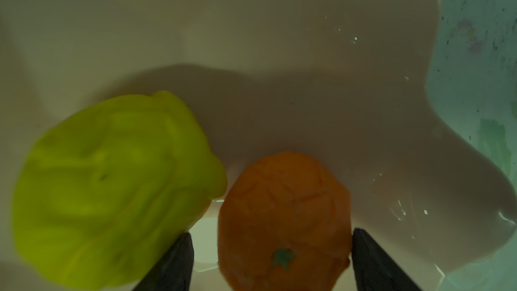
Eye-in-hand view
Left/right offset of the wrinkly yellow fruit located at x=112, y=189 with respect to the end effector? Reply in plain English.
1.9 in to the left, roughly.

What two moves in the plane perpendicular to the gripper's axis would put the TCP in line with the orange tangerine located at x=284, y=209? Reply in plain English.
That's 0.3 in to the right and 0.7 in up.

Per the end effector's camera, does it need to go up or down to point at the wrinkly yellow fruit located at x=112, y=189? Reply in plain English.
The answer is up.

